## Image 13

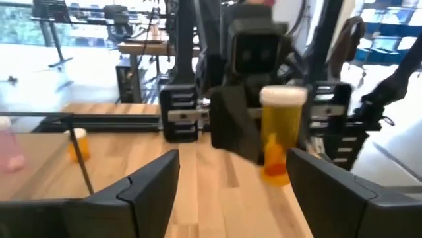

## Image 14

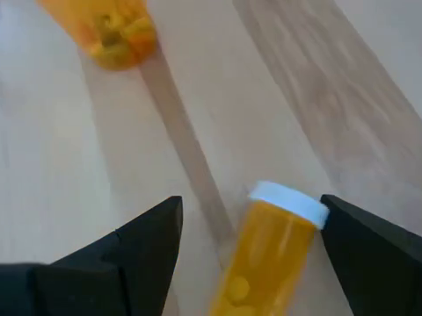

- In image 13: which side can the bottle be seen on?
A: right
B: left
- B
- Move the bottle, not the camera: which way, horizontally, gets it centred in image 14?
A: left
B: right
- A
